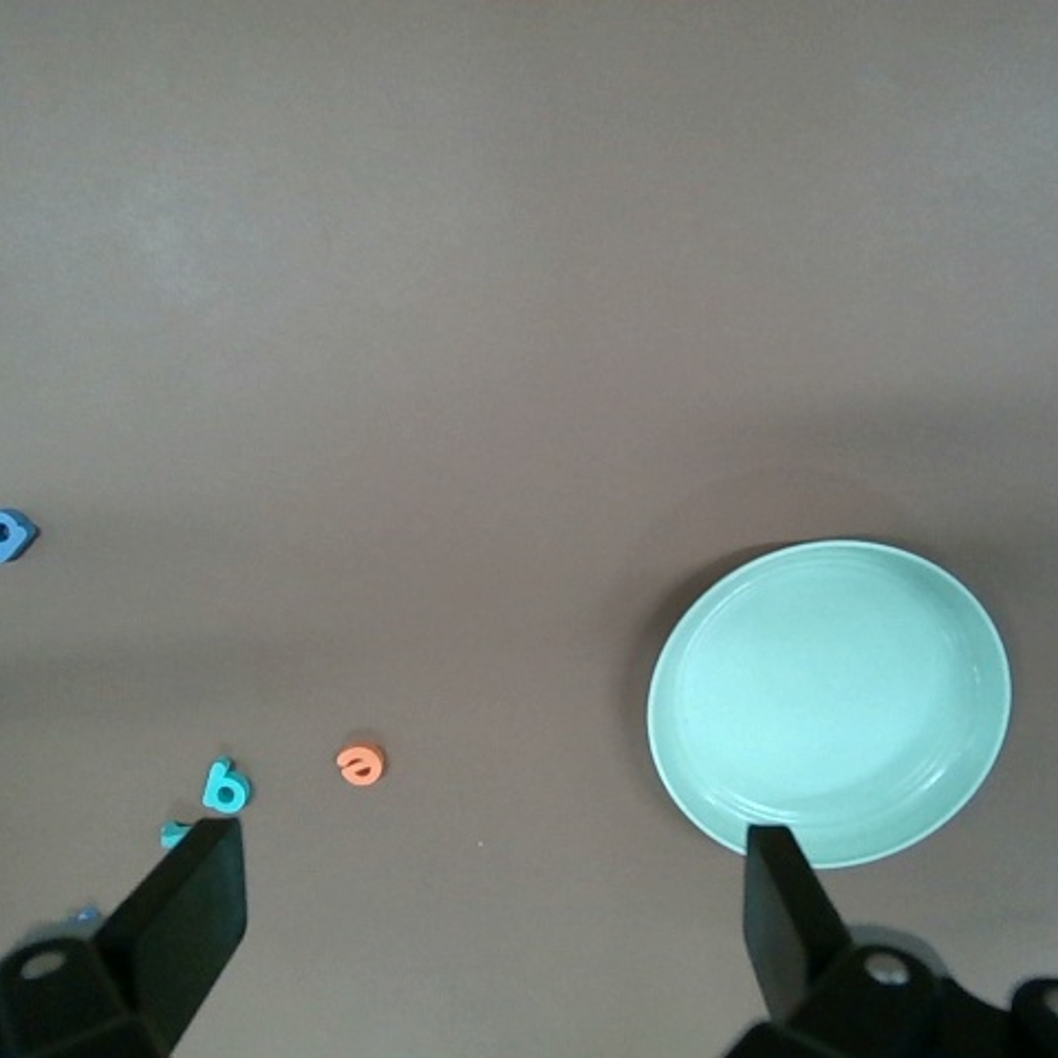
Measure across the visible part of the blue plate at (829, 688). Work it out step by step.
Actual size ≈ 19.7 cm
Opposite edges: (654, 668), (1003, 735)
Apparent size = √((1003 − 654)² + (735 − 668)²) = 355 px
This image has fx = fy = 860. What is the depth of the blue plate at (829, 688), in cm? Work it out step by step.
Distance from the camera = focal length × actual size ÷ apparent size = 860 × 19.7 ÷ 355 = 47.7 cm
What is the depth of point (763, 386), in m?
0.446
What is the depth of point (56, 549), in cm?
47.9
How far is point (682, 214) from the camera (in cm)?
42.5
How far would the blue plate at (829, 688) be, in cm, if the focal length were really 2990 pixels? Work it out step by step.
Distance from the camera = focal length × actual size ÷ apparent size = 2990 × 19.7 ÷ 355 = 165.9 cm
